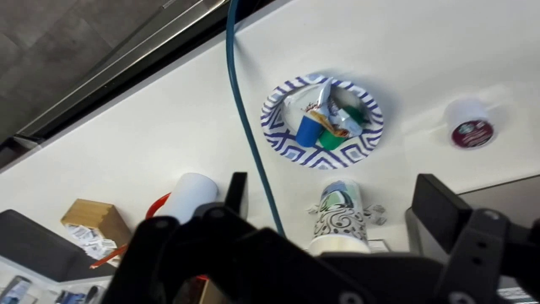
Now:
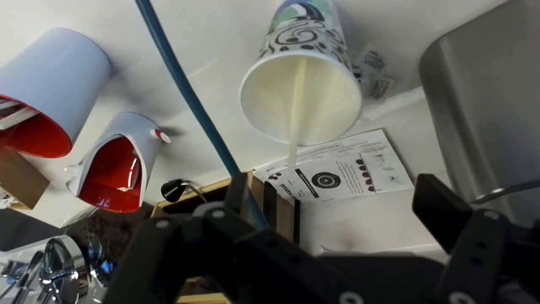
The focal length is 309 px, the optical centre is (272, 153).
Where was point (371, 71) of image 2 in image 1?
[376, 214]
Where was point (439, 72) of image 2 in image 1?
[414, 227]
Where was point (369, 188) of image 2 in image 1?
hidden
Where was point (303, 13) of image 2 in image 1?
[343, 201]
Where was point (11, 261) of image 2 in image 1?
[63, 291]
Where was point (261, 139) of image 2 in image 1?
[302, 236]
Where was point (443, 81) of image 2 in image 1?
[416, 233]
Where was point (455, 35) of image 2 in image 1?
hidden
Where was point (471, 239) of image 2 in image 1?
on the gripper
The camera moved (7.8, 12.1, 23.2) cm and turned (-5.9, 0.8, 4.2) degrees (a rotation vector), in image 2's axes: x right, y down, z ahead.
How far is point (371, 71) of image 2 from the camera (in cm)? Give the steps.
Same point in image 1: (376, 214)
Lens distortion: small
Without the rotation = (376, 214) rotated by (5.9, -0.8, -4.2) degrees = (373, 174)
Disparity in y = 174 - 71 = 103 px
Pixels from centre = 174 - 153 = 21 px
Depth = (focal length × move down - pixels from centre × move ahead) / disparity = (309 × 12.1 - 21 × 23.2) / 103 = (3738.9 - 487.2) / 103 = 3251.7 / 103 = 31.6 cm
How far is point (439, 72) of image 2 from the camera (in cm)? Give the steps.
Same point in image 1: (414, 227)
Lens distortion: small
Without the rotation = (414, 227) rotated by (5.9, -0.8, -4.2) degrees = (410, 184)
Disparity in y = 184 - 72 = 112 px
Pixels from centre = 184 - 153 = 31 px
Depth = (focal length × move down - pixels from centre × move ahead) / disparity = (309 × 12.1 - 31 × 23.2) / 112 = (3738.9 - 719.2) / 112 = 3019.7 / 112 = 27.0 cm
